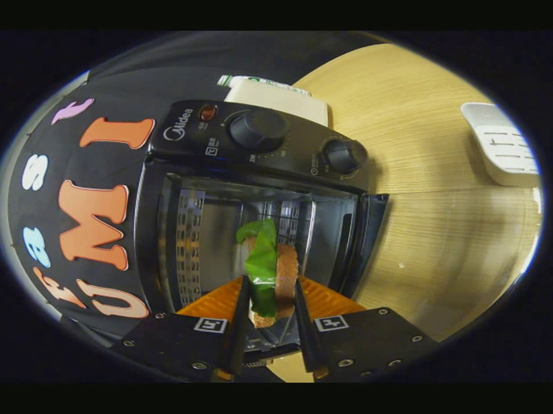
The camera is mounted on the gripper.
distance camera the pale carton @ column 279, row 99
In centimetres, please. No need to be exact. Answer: Around 23 centimetres.
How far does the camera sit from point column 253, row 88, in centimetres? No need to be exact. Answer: That's 22 centimetres.
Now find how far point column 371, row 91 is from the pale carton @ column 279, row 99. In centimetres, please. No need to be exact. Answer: Approximately 13 centimetres.
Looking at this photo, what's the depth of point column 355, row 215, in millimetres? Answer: Depth: 171 millimetres.
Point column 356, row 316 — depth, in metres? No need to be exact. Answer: It's about 0.07 metres away.
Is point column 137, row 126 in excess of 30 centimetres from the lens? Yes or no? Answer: Yes
